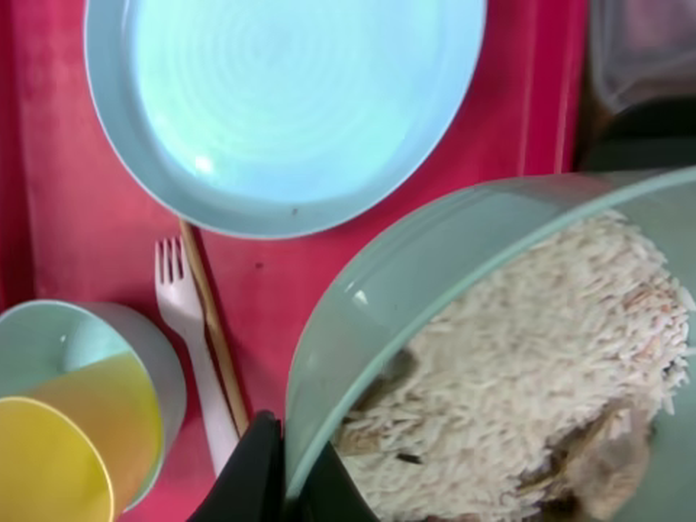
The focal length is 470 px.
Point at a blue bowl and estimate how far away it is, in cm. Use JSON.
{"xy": [277, 103], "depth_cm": 22.7}
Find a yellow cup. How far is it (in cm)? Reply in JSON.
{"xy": [61, 441], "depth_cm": 22.9}
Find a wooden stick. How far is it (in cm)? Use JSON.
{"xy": [212, 319], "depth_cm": 25.5}
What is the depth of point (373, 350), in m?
0.070
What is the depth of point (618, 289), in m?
0.122
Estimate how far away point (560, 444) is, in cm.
12.7
